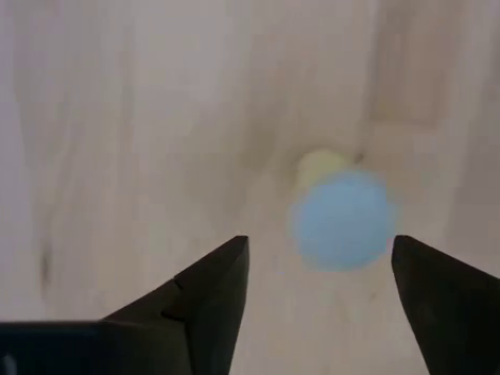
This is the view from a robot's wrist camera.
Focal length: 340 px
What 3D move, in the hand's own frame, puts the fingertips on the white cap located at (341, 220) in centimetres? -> Move 0.4 centimetres right, 1.9 centimetres up and 1.6 centimetres back.
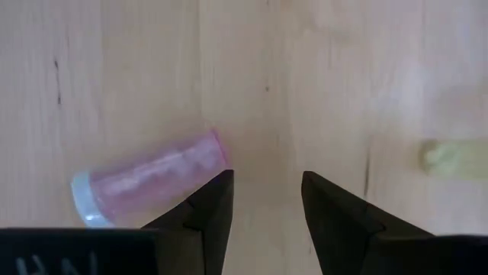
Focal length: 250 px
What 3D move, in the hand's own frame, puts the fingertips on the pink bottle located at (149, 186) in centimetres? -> Move 5.7 centimetres left, 0.7 centimetres down and 0.8 centimetres forward.
